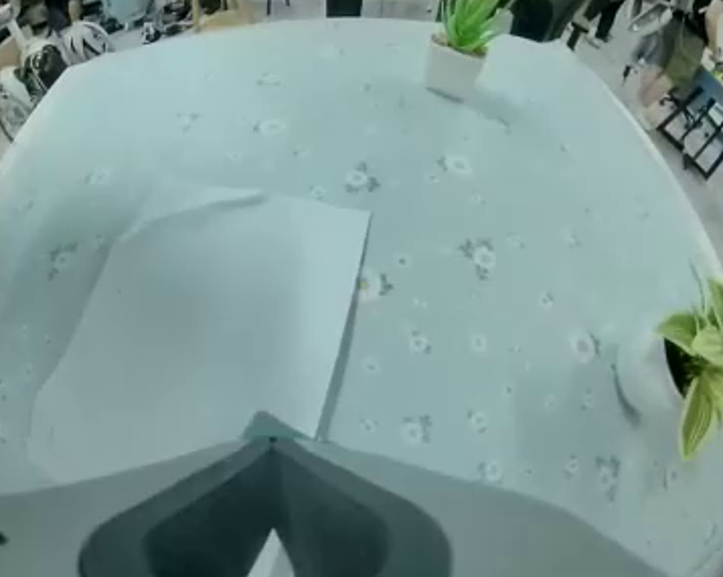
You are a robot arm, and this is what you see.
Using depth, how far is point (231, 29) from point (452, 27) (millimetres)? No need to be exact. Tell me briefly.
Answer: Roughly 287 mm.
From this vantage point, how far off is point (306, 195) (millimetres)? No need to be exact. Tell me briefly.
Answer: 193 mm or so.
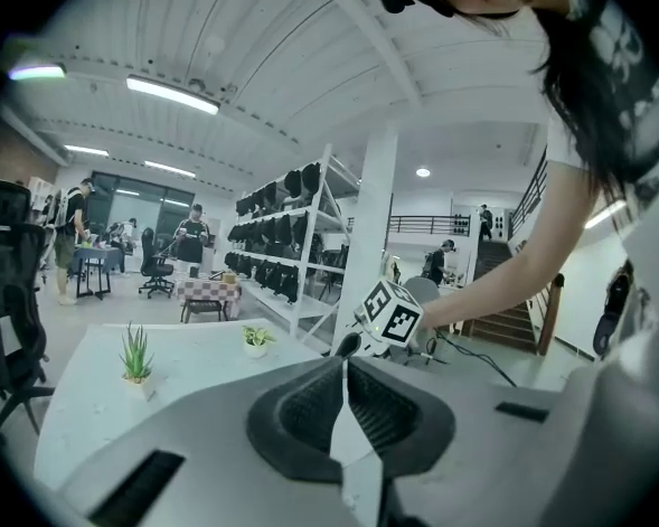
Using depth, how far is point (310, 140) from point (313, 212) (millimetres)? No need to be exact. Tell me briefly.
Answer: Roughly 1953 mm.
From this vantage point, how far off is the shelving at (285, 265) (millimetres)? No need to be exact. Tell me briefly.
Answer: 1349 mm or so.
